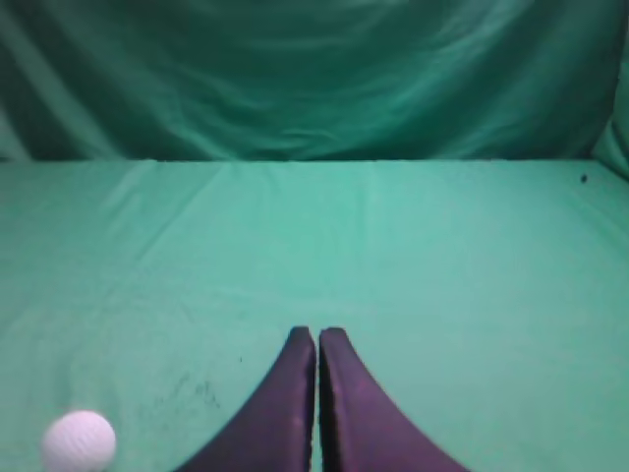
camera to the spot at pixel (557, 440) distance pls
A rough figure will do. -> The distance between the lens and the spot at pixel (557, 440) is 29 cm.
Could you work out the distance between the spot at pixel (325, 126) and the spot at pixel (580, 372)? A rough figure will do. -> The distance from the spot at pixel (325, 126) to the spot at pixel (580, 372) is 49 cm.
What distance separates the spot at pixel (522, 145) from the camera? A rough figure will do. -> From the viewpoint of this photo, the spot at pixel (522, 145) is 67 cm away.
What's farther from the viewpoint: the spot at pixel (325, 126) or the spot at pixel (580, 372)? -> Comparing the spot at pixel (580, 372) and the spot at pixel (325, 126), the more distant object is the spot at pixel (325, 126).
